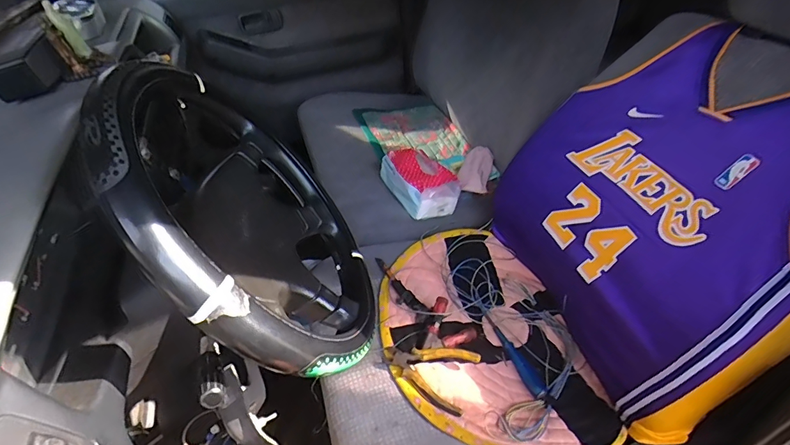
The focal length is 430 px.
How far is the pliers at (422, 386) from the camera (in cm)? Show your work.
Edges: (384, 355), (480, 355)
True size parallel to the image plane ≈ 15.6 cm
Apparent size = 480 − 384 = 96 px
Distance from the camera = focal length × true size / apparent size = 430 × 15.6 / 96 = 69.9 cm
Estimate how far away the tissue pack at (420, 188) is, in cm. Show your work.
Edges: (382, 180), (458, 180)
True size parallel to the image plane ≈ 18.5 cm
Apparent size = 458 − 382 = 76 px
Distance from the camera = focal length × true size / apparent size = 430 × 18.5 / 76 = 104.7 cm
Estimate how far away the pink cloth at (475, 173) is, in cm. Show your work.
Edges: (480, 145), (469, 192)
True size parallel to the image plane ≈ 12.1 cm
Apparent size = √((480 − 469)² + (192 − 145)²) = 48 px
Distance from the camera = focal length × true size / apparent size = 430 × 12.1 / 48 = 108.4 cm
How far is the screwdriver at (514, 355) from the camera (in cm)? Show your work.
Edges: (488, 317), (545, 398)
True size parallel to the image plane ≈ 17.7 cm
Apparent size = √((545 − 488)² + (398 − 317)²) = 99 px
Distance from the camera = focal length × true size / apparent size = 430 × 17.7 / 99 = 76.9 cm
